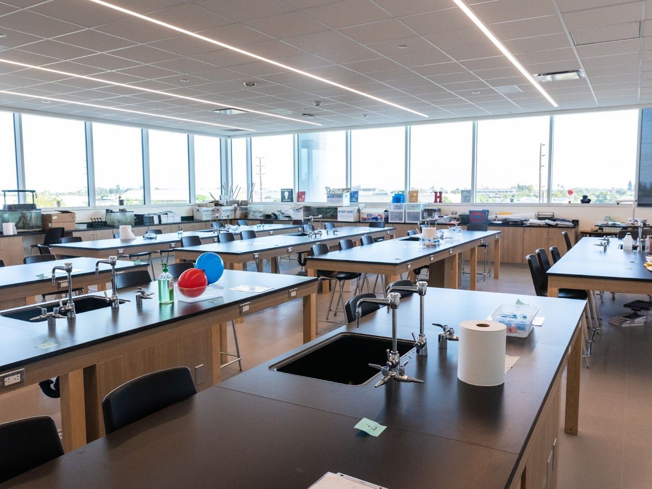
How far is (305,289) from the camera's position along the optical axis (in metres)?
3.79

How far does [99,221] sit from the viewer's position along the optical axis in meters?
10.0

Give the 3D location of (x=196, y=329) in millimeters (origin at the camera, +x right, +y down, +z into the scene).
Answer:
(-716, 466, 2788)

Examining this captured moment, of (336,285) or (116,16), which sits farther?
(336,285)

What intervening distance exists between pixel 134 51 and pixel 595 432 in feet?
17.5

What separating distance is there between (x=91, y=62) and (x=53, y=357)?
15.7 ft

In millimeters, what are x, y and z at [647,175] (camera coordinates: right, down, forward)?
(5717, -1230, 9273)

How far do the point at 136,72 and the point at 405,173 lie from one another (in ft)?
21.8

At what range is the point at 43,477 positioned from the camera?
1157 millimetres

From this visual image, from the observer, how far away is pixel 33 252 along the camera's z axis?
894cm

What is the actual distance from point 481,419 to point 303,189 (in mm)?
11572

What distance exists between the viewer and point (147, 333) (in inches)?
98.5

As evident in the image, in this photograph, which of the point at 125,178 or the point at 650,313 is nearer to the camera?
the point at 650,313

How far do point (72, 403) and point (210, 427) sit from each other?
1164 mm

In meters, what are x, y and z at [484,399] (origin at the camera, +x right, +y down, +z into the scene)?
(0.49, 0.48, 1.59)

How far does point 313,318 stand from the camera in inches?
151

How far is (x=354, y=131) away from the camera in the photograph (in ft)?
39.2

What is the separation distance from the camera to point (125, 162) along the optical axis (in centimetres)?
1098

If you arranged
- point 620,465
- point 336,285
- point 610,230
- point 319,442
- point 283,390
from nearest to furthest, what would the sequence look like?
point 319,442
point 283,390
point 620,465
point 336,285
point 610,230

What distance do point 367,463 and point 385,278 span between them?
4.45 meters

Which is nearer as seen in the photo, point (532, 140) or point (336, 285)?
point (336, 285)

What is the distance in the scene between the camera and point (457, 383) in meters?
1.72

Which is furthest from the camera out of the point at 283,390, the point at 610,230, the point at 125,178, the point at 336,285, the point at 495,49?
the point at 125,178
